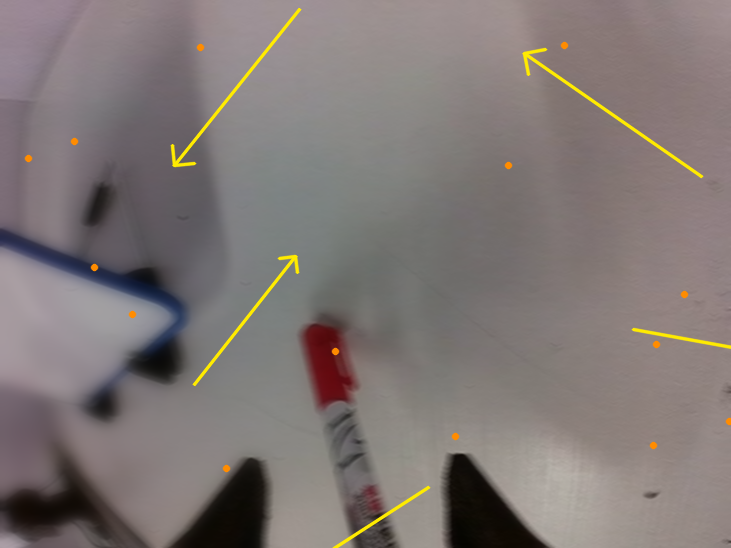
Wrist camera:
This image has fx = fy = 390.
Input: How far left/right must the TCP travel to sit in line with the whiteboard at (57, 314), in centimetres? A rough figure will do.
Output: 15cm to the left
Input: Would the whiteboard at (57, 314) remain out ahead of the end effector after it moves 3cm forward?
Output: yes
